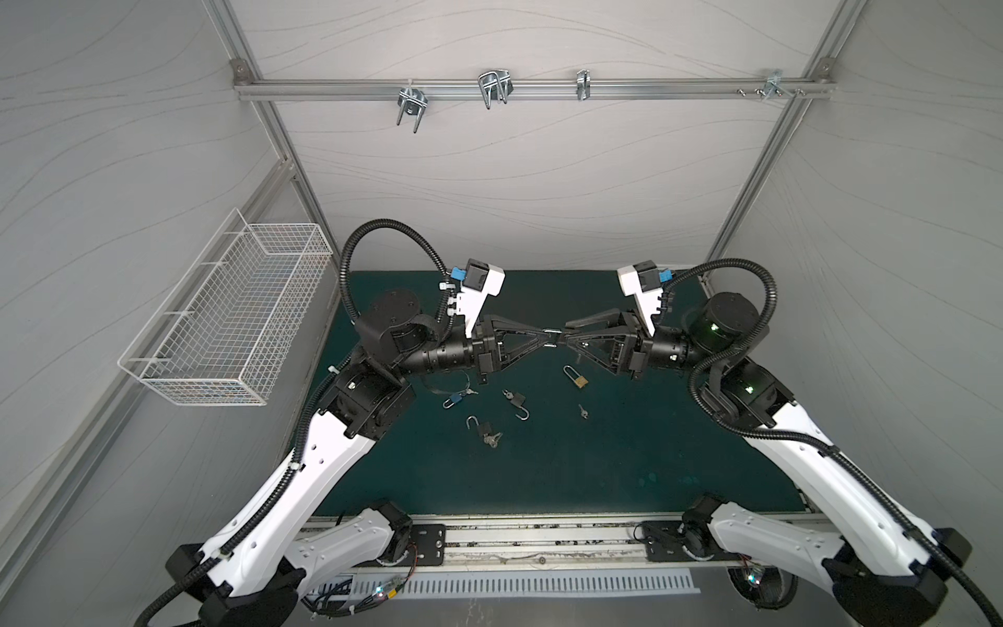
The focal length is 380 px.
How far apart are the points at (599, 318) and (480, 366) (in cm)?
18.8
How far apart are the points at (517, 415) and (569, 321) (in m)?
0.46
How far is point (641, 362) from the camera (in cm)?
48.3
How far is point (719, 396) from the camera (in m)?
0.47
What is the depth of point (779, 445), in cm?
44.0
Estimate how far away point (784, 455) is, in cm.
44.8
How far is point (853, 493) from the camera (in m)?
0.41
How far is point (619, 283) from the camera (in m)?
0.49
